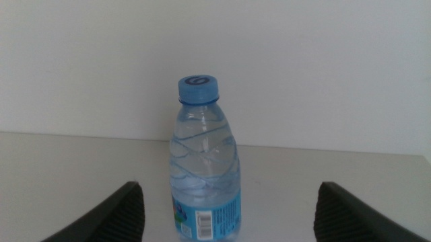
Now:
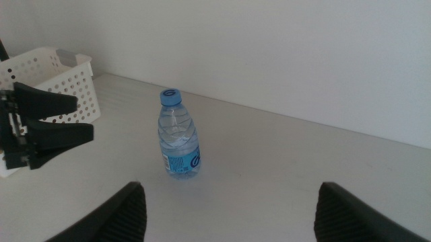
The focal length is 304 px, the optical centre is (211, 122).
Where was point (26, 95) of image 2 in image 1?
moved
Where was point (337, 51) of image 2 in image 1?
[154, 39]
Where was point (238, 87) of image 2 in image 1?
[44, 112]
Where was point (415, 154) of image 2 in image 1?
[272, 158]
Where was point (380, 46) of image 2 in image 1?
[202, 24]
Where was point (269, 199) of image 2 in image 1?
out of view
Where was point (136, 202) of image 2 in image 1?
on the gripper
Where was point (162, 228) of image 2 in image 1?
out of view
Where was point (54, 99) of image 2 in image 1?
moved
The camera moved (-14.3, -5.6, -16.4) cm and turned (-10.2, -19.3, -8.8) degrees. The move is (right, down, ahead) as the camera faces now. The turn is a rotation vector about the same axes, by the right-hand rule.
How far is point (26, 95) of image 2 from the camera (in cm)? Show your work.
Match in image 1: it moved, so can't triangulate
Depth by eye ≈ 36.2 cm
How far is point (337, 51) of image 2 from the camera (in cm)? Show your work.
Match in image 1: (154, 39)
Lens distortion: small
Corrected for the turn = (154, 39) rotated by (10.2, 19.3, 8.8) degrees = (276, -24)
Parallax in y = -24 - 51 = -75 px
Pixels from centre = -24 - 122 = -146 px
Depth = (focal length × move down - pixels from centre × move ahead) / parallax = (304 × (-5.6) - (-146) × (-16.4)) / (-75) = (-1702.4 - 2394.4) / (-75) = -4096.8 / (-75) = 54.6 cm
